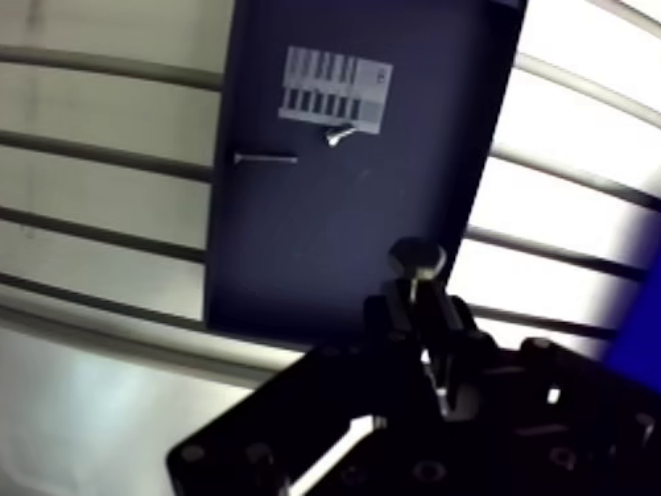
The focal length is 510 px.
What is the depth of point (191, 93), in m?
0.241
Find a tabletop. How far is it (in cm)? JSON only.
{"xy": [57, 144], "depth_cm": 25.6}
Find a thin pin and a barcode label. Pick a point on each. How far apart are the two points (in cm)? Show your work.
Thin pin: pixel (265, 158), depth: about 24.6 cm
Barcode label: pixel (335, 87), depth: about 23.5 cm
Difference across the image: about 4.8 cm
Depth difference = 24.6 - 23.5 = 1.1 cm
Distance = sqrt(difference across the image^2 + depth difference^2) = sqrt(4.8^2 + 1.1^2) = 4.9 cm
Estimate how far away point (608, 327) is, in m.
0.314
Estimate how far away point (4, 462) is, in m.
0.367
